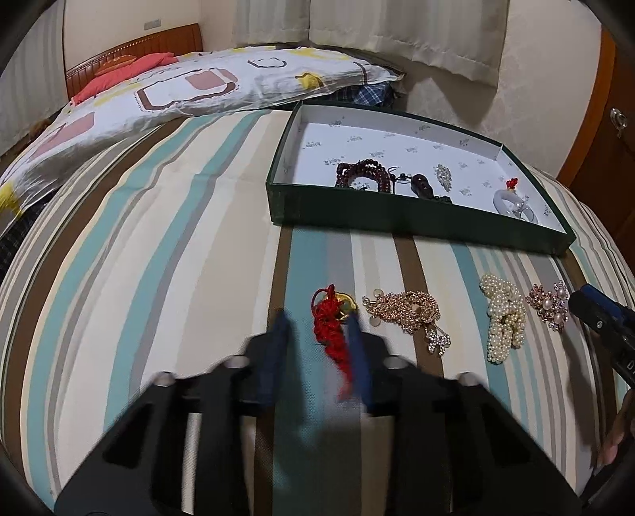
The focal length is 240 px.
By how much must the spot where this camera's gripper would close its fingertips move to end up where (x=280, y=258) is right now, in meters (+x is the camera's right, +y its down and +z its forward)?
(-0.024, -0.033, 0.025)

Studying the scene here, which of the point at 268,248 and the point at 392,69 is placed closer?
the point at 268,248

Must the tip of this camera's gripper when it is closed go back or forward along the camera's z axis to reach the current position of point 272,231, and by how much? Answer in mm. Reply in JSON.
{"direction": "forward", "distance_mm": 40}

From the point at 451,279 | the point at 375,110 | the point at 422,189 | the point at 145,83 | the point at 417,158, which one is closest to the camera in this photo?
the point at 451,279

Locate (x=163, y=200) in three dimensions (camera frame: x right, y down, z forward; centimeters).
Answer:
(-14.0, -5.0, 18.5)

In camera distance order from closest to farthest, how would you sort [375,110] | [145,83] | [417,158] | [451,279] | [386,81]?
[451,279] → [417,158] → [375,110] → [145,83] → [386,81]

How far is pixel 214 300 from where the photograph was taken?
0.431 feet

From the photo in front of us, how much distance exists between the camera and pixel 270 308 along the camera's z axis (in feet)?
0.435

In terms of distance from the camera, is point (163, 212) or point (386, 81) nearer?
point (163, 212)

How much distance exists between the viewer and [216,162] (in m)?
0.227

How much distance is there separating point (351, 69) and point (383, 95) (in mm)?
144

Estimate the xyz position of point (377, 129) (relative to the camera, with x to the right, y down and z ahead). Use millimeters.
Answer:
(83, -176, 302)

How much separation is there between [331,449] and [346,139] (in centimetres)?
30.0

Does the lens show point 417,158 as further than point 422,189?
Yes

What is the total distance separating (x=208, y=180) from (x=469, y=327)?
0.244m

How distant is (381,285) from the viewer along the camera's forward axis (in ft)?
0.484

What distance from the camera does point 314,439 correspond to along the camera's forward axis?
0.090 metres

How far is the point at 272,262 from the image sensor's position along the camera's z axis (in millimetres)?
153

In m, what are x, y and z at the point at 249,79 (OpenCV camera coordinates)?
(-0.180, -0.466, 0.504)

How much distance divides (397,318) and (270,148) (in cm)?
21.9

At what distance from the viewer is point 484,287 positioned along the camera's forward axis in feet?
0.479

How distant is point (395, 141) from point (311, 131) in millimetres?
111

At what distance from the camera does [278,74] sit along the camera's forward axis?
1.779 ft

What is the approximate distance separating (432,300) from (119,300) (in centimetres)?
20.6

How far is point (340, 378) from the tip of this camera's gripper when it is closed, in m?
0.035

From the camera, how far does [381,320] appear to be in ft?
0.434

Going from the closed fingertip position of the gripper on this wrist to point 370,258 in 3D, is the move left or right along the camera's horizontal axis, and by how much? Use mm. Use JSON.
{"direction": "right", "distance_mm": 35}
